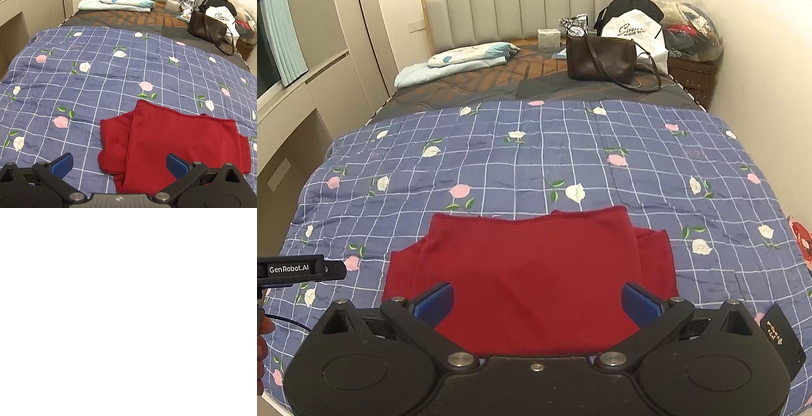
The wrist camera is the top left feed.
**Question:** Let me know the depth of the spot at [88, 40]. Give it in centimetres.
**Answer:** Somewhere near 63.0 centimetres.

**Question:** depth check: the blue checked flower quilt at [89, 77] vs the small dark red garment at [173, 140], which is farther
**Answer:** The blue checked flower quilt is more distant.

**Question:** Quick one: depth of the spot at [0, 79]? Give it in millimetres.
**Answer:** Close to 1185 millimetres.

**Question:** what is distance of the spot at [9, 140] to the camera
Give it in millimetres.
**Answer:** 327 millimetres from the camera.

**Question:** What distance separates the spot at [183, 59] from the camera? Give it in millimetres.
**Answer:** Depth: 631 millimetres.

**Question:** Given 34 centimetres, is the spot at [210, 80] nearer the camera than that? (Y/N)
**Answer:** N

